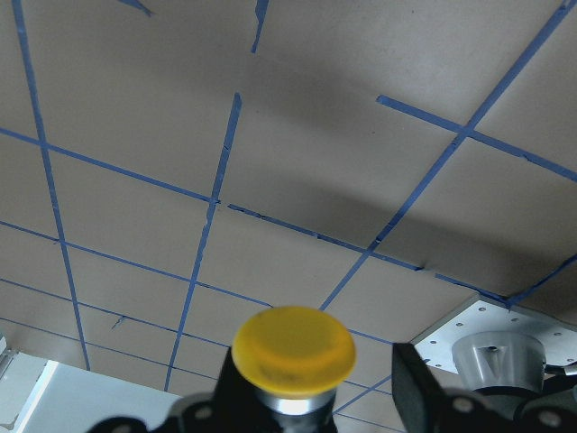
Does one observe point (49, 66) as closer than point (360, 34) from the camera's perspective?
No

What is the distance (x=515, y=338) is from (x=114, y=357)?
100.1cm

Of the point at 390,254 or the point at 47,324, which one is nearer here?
the point at 390,254

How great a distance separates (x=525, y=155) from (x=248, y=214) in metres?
0.357

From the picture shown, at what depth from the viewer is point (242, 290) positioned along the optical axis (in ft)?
2.522

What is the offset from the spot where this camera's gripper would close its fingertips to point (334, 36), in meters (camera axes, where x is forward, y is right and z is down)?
(0.231, 0.028, -0.226)

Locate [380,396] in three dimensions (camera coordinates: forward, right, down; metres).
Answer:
(1.052, 0.218, 0.461)

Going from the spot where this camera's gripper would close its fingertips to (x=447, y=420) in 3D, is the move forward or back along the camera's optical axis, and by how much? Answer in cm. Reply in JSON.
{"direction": "back", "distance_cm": 5.5}

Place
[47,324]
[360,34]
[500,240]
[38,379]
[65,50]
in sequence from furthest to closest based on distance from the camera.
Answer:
1. [38,379]
2. [47,324]
3. [500,240]
4. [65,50]
5. [360,34]

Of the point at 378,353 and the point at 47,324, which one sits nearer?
the point at 378,353

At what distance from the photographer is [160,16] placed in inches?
15.88

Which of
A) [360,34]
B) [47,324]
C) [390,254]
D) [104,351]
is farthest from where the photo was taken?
[104,351]

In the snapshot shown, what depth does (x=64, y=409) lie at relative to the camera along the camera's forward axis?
163.3 centimetres

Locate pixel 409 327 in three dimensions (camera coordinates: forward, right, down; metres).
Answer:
(0.773, 0.215, 0.211)

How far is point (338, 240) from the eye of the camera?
0.615 meters

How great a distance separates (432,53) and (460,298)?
16.82 inches

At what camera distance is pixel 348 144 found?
48.2 centimetres

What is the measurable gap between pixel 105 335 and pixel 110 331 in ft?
0.134

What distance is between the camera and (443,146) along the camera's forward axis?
0.464m

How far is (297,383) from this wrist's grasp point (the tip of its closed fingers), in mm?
34

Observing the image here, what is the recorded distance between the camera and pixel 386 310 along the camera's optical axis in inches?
29.11

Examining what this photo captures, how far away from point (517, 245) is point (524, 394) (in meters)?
0.266

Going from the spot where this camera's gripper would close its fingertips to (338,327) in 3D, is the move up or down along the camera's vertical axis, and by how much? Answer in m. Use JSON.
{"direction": "up", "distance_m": 0.022}

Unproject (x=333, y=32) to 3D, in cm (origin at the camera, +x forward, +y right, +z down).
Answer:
(38.9, 3.7, -16.9)

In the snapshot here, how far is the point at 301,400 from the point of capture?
134mm

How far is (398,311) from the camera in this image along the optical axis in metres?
0.735

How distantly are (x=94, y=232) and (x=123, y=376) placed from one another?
75.8 cm
